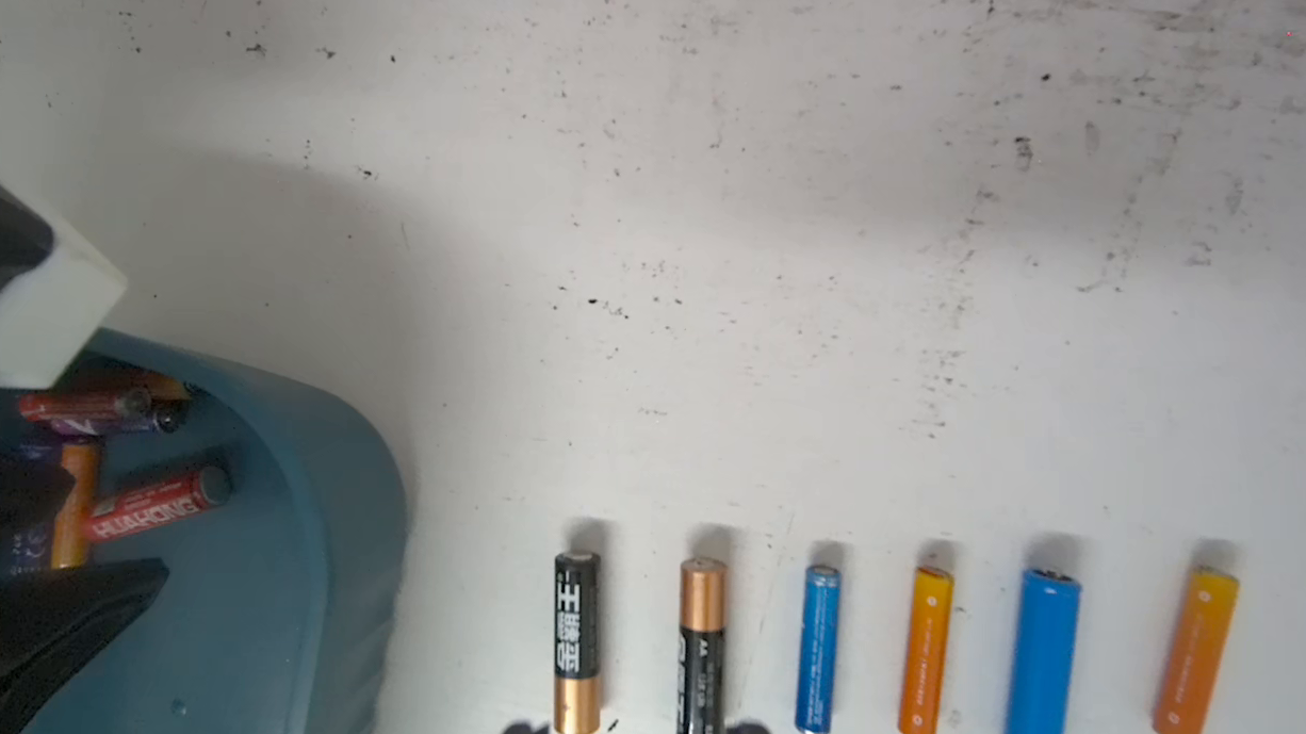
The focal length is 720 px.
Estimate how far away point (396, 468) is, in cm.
22.9
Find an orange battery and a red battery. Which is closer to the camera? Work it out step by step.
Orange battery: pixel (1208, 592), depth ≈ 18.8 cm
Red battery: pixel (185, 495), depth ≈ 23.0 cm
Comparison: 18.8 < 23.0
Answer: orange battery
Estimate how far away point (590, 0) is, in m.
0.22
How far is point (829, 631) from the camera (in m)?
0.20
